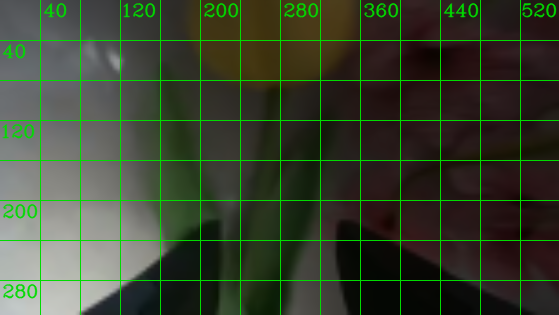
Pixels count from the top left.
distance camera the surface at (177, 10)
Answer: 112 mm
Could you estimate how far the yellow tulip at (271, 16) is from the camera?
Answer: 86 mm
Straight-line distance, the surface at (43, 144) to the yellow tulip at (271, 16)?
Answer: 81 mm
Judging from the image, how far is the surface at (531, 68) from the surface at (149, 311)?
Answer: 112 mm
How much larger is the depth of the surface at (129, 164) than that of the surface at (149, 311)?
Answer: 63 mm
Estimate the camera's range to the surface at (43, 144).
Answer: 117 mm
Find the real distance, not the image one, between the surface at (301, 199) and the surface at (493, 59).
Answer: 64 mm
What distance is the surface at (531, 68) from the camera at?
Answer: 111 mm
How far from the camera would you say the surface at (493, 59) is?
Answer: 109 mm
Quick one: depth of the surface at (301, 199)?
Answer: 123 mm
